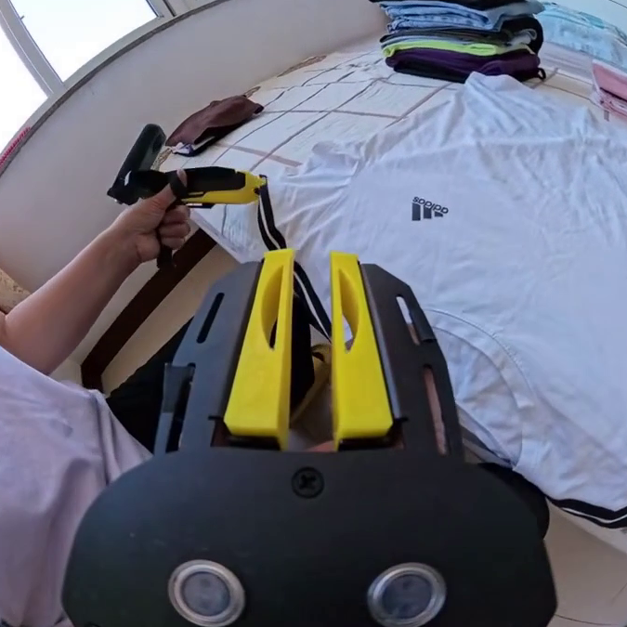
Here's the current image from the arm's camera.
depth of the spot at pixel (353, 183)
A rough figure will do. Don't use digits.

Thirty-two centimetres

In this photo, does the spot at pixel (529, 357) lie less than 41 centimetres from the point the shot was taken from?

Yes

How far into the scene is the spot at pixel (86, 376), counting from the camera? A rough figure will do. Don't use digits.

One hundred twenty-five centimetres

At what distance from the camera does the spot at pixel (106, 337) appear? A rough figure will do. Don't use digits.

One hundred thirty-three centimetres

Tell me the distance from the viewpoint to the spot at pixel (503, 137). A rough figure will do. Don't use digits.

Twenty-seven centimetres

